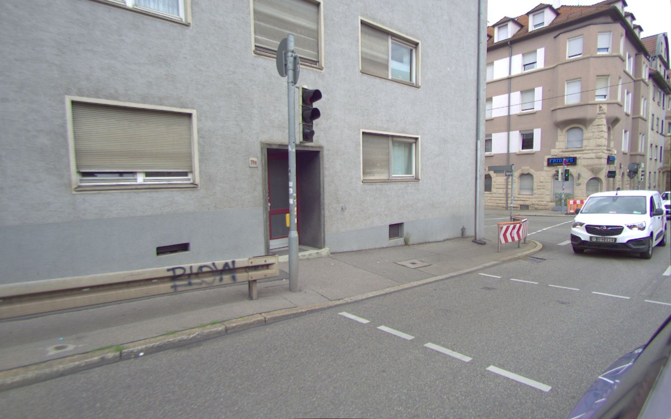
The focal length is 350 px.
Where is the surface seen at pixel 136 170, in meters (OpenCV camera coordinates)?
(-3.22, -0.56, 5.74)

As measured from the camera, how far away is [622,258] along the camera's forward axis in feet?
30.1

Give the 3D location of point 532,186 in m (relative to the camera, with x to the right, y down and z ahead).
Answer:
(16.96, -1.50, 29.23)

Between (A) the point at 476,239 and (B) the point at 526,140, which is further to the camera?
(B) the point at 526,140

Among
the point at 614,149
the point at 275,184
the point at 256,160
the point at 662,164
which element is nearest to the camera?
the point at 256,160

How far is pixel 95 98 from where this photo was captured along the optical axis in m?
5.21

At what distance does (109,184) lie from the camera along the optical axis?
540cm

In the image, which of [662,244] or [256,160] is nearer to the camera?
[256,160]

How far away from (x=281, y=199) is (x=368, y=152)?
2661 millimetres

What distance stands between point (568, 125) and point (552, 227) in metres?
14.5

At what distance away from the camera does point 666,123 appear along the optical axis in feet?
147

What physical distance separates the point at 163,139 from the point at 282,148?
8.60 ft

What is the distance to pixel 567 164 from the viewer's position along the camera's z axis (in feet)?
87.7

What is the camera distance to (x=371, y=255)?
834 cm

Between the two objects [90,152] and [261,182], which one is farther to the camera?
[261,182]

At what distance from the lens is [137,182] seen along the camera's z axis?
5.66 metres

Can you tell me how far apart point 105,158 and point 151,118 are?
0.94 m

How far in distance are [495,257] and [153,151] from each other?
8048 millimetres

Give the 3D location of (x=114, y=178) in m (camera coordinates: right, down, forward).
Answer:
(-3.45, -0.42, 5.51)

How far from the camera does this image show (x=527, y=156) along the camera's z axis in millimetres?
29111

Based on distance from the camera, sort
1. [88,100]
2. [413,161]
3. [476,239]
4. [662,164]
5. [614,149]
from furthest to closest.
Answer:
[662,164] > [614,149] > [413,161] > [476,239] > [88,100]

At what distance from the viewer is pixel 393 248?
9394mm

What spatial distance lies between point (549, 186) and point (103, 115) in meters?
30.9
